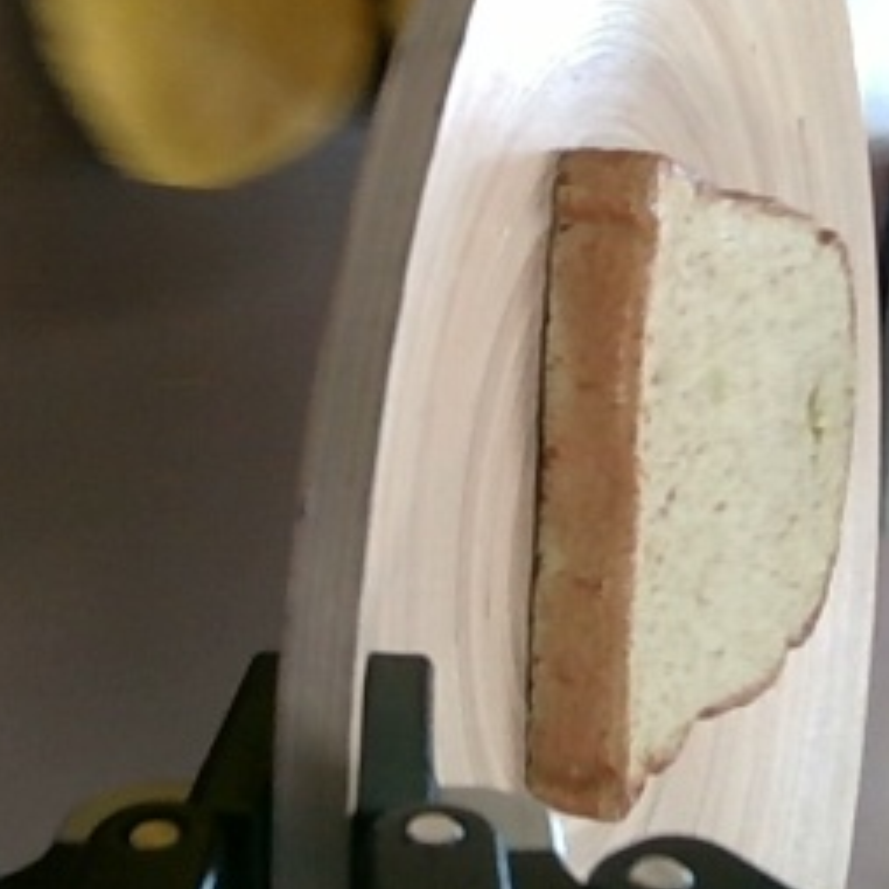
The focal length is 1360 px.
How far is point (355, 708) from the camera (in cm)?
13.3
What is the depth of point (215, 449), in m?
0.299
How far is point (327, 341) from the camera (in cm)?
14.4
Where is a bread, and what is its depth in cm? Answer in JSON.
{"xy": [698, 400], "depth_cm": 26.1}
